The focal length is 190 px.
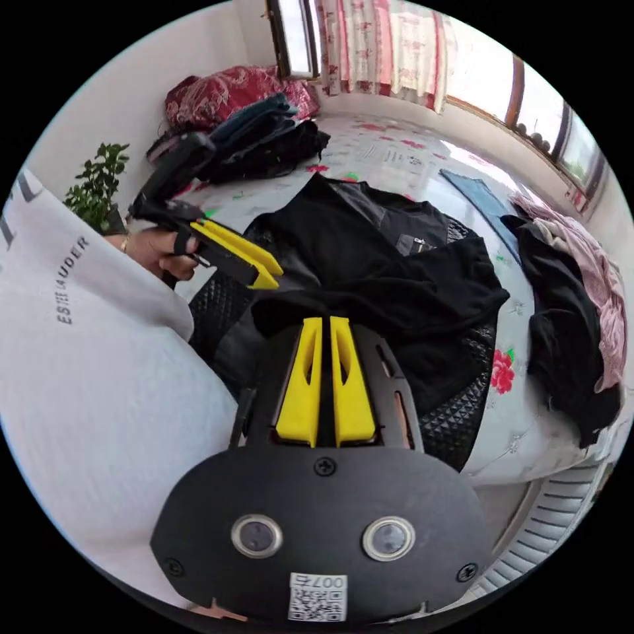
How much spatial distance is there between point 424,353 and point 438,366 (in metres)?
0.030

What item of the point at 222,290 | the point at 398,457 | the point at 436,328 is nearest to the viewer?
the point at 398,457

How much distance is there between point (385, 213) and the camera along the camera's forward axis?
14.74 inches

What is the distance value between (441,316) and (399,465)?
0.289 meters

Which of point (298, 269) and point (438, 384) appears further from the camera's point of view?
point (298, 269)

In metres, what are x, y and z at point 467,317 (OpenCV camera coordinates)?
(0.260, -0.011, 0.252)

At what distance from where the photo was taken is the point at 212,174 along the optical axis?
0.509 metres

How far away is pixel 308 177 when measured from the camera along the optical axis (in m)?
0.495

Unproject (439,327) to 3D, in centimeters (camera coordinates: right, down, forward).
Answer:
(19.7, 0.7, 25.5)

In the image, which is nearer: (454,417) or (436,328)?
(454,417)

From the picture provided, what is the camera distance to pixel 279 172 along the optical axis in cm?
50.4

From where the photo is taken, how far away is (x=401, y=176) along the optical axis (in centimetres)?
48.0

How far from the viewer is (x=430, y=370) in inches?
9.18

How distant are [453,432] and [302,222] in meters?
0.457

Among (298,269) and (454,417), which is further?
(298,269)

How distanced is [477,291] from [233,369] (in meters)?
0.449

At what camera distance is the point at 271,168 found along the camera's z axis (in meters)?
0.488

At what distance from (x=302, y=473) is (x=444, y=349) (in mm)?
283

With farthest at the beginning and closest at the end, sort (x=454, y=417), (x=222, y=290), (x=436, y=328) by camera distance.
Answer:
(x=222, y=290) > (x=436, y=328) > (x=454, y=417)

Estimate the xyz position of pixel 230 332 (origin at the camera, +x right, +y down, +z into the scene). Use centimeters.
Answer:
(-13.6, 1.4, 28.3)

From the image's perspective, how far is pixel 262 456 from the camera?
0.046m

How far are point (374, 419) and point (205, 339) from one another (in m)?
0.309

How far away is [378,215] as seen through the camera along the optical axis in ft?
1.208
